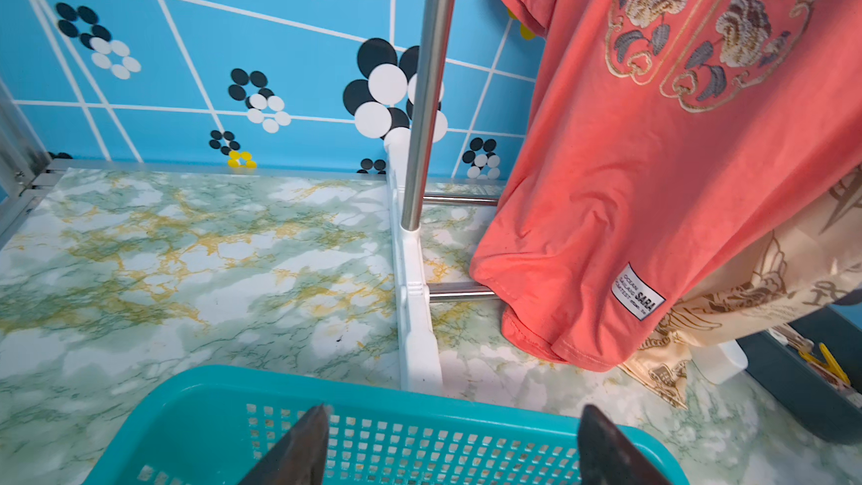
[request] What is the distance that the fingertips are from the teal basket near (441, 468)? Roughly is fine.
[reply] 8in
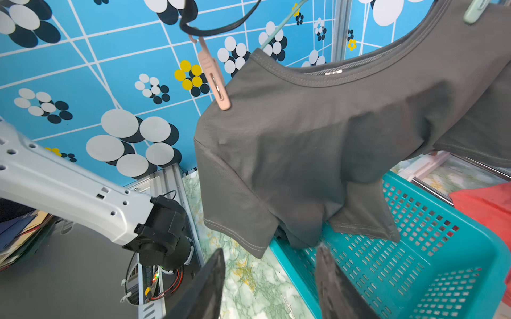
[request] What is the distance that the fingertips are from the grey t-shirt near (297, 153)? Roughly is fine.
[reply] 6in
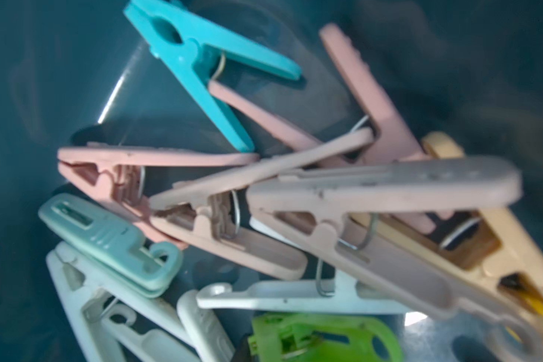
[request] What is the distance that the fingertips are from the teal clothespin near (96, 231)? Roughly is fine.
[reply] 3in
